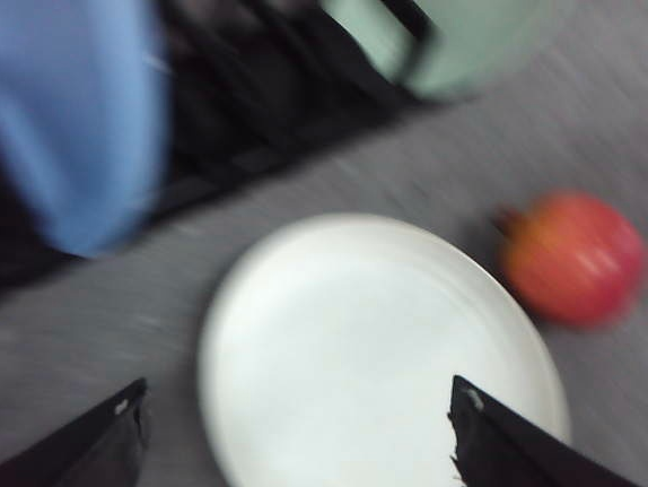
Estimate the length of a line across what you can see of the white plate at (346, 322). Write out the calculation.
Real span ≈ 22.4 cm
Edges: (199, 378), (558, 378)
Span in pixels = 558 - 199 = 359 px
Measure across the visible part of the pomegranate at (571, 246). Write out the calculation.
Real span ≈ 8.2 cm
Edges: (571, 192), (571, 324)
Span in pixels = 324 - 192 = 132 px
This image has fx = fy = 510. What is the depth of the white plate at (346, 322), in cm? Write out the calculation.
Distance from the camera = focal length · real span / span in pixels = 510 · 22.4 / 359 = 31.8 cm
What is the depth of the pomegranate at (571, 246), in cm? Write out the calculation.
Distance from the camera = focal length · real span / span in pixels = 510 · 8.2 / 132 = 31.7 cm
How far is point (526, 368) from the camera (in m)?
0.33
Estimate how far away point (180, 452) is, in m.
0.28
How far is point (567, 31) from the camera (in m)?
0.48
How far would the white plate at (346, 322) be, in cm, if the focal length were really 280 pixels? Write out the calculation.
Distance from the camera = focal length · real span / span in pixels = 280 · 22.4 / 359 = 17.5 cm
